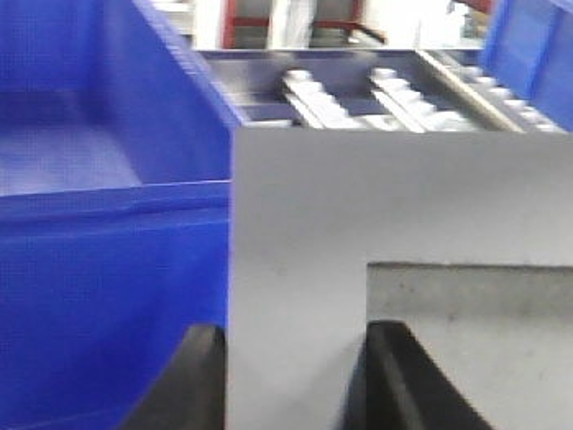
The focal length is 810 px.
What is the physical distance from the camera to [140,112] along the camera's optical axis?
79.0 centimetres

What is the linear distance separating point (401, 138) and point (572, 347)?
4.6 centimetres

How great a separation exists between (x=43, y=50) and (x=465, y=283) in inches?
33.48

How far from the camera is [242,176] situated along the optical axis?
116mm

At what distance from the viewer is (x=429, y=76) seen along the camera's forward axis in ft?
3.926

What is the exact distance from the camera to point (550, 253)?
120 millimetres

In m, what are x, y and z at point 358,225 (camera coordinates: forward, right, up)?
(0.117, 0.010, -0.002)

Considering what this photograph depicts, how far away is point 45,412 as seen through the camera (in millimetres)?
547

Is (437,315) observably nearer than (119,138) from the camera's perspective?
Yes

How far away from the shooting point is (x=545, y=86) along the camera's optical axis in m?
1.144

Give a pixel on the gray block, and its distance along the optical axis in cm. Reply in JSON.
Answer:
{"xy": [527, 202], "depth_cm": 12.0}

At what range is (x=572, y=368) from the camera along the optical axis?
0.430 feet

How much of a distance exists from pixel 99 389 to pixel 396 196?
1.561 ft

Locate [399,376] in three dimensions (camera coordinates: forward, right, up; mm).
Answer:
(102, 14, -20)

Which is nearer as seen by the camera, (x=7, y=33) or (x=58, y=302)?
(x=58, y=302)

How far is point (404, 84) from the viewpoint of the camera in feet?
3.868

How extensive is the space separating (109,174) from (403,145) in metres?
0.728

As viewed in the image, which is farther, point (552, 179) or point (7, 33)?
point (7, 33)
